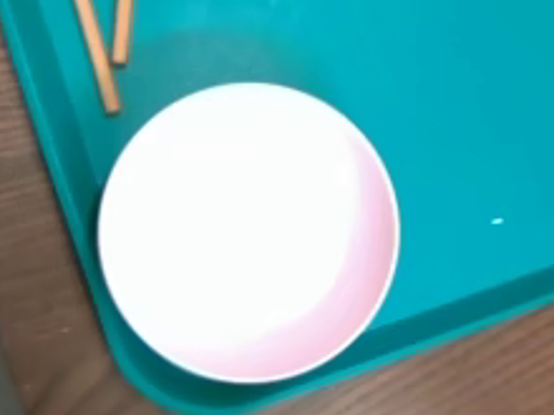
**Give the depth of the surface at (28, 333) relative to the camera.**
Around 36.6 cm.

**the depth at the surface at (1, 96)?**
Around 36.5 cm.

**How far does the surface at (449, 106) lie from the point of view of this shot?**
Around 39.6 cm.

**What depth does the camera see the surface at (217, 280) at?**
Around 35.1 cm.

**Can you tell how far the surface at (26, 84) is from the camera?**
Around 35.2 cm.

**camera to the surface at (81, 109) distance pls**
Around 36.7 cm.

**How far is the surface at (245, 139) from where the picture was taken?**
Around 34.6 cm.

